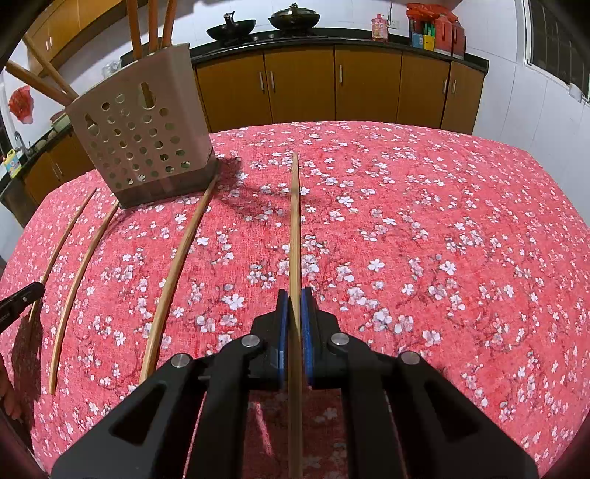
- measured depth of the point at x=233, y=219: 17.8 centimetres
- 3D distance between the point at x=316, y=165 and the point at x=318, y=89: 113.9 centimetres
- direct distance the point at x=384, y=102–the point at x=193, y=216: 139.5 centimetres
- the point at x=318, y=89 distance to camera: 106.2 centimetres
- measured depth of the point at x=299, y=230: 16.2 centimetres
